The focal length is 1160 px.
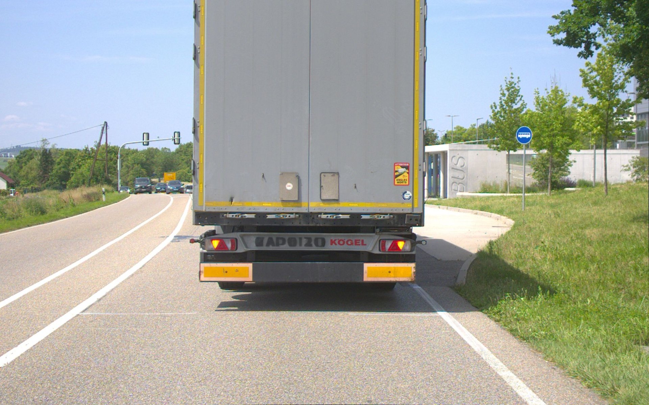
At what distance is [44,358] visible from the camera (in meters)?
9.41

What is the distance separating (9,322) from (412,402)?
5489mm

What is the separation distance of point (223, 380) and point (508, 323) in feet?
14.9

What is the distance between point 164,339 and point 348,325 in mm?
2035

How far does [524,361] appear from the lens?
31.3 ft

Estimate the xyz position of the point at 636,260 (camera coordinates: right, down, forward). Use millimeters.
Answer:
(4888, 965, 18034)

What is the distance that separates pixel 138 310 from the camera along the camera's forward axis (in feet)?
41.4

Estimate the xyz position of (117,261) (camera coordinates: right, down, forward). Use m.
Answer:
(-3.63, 1.11, 20.51)

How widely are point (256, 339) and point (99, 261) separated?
10254 millimetres

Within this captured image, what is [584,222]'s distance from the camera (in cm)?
2684

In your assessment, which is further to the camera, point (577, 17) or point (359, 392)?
point (577, 17)

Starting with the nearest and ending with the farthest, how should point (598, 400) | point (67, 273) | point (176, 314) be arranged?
point (598, 400) → point (176, 314) → point (67, 273)

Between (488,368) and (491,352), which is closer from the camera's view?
(488,368)

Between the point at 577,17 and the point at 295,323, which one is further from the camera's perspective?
the point at 577,17

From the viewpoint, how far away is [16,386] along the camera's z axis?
27.1 ft

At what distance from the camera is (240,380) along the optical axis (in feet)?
28.0

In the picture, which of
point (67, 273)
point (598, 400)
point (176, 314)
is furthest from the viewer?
point (67, 273)

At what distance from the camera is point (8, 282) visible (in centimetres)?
1663

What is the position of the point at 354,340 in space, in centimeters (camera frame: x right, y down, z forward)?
(30, 131, 1069)

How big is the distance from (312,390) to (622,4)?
17.2 meters

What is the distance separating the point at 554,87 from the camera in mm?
49228

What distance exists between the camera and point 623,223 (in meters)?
25.9

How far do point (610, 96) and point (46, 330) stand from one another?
32312 mm
